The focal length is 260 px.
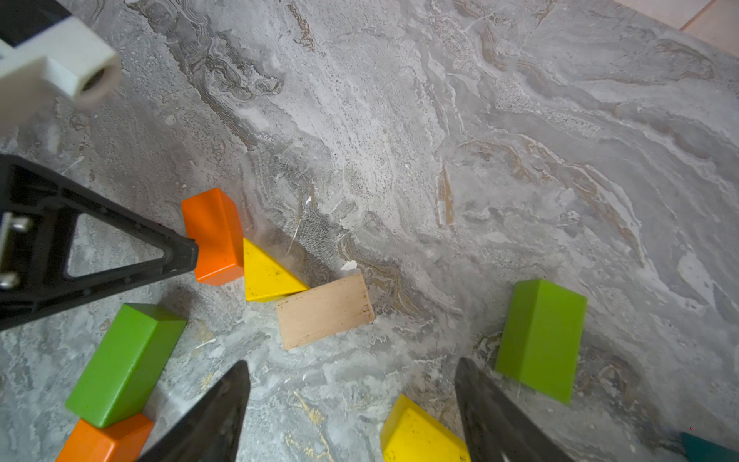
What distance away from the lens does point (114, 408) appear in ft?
0.513

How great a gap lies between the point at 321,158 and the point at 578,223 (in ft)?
0.704

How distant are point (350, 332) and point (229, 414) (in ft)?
0.407

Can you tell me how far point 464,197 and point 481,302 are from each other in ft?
0.255

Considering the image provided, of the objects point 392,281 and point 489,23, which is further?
point 489,23

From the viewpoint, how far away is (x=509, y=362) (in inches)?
6.44

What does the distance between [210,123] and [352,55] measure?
0.152m

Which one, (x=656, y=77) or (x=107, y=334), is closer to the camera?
(x=107, y=334)

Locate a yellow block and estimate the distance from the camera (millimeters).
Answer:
[420, 435], 144 millimeters

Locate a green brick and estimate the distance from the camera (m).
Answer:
[539,339], 0.154 m

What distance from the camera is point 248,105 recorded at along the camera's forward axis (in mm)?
248

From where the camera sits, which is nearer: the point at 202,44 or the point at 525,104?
the point at 525,104

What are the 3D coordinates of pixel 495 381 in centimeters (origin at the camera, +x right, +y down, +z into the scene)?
(9.6, 9.7, 17.5)

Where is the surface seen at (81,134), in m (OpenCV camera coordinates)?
(-0.261, -0.083, 0.246)

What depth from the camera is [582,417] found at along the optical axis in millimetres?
167

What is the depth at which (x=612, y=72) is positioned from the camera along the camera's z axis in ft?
0.798

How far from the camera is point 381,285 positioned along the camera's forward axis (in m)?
0.195

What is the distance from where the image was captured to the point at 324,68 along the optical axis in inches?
10.12

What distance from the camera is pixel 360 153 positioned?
0.228 m
